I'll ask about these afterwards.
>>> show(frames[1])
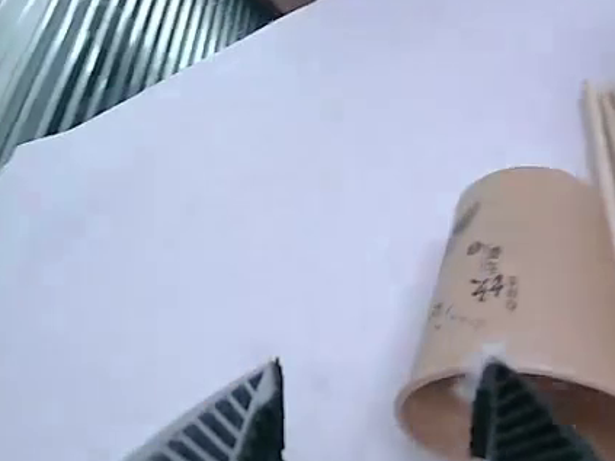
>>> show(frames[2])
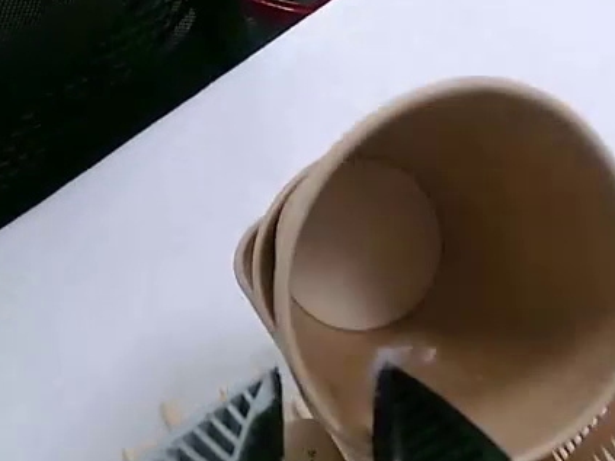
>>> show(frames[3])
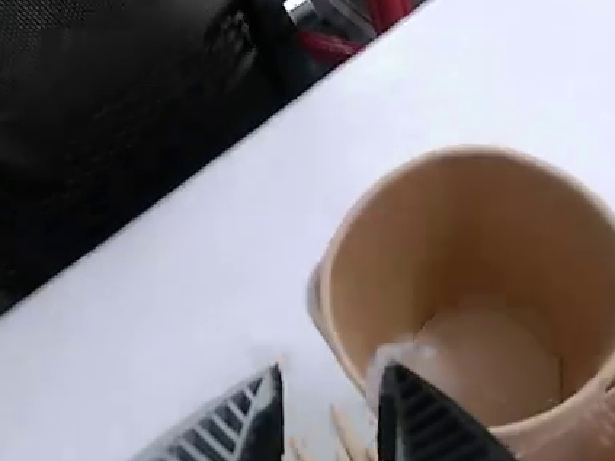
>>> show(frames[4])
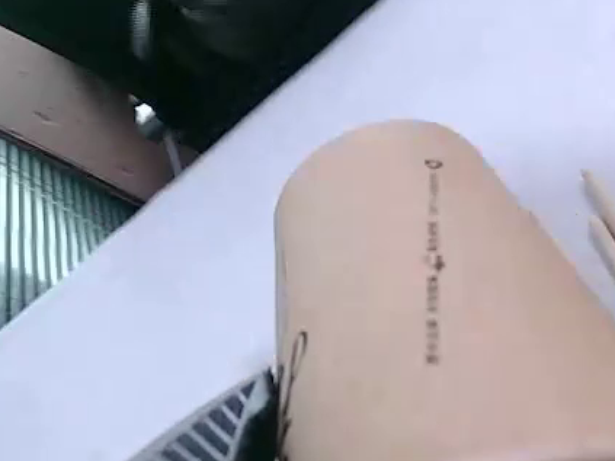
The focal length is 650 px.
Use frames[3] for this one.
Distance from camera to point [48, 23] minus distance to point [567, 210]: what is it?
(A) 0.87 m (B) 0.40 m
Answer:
(B)
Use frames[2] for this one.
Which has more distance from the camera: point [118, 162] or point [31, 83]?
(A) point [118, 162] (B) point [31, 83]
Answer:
(B)
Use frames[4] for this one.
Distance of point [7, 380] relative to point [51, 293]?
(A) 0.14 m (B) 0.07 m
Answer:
(B)
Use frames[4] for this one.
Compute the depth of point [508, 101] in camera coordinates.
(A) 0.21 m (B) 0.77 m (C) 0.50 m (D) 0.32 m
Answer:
(D)
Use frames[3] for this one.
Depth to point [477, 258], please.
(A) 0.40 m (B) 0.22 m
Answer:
(B)
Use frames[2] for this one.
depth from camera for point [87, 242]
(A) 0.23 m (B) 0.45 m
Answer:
(B)
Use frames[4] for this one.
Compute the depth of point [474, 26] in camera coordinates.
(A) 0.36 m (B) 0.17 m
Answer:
(A)
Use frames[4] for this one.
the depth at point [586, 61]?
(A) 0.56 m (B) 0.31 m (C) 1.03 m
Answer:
(B)
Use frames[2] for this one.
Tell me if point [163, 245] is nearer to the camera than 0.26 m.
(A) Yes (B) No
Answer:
(B)
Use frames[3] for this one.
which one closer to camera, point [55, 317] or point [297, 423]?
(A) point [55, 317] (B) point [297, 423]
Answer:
(B)
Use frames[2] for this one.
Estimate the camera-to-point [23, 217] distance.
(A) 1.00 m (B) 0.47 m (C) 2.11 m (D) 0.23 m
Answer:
(B)
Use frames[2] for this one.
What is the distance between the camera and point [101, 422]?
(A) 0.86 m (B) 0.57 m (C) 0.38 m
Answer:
(C)
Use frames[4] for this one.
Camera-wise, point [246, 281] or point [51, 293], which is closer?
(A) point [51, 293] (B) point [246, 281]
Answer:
(B)
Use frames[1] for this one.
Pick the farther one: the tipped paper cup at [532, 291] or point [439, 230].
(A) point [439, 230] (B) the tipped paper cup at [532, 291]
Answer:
(A)
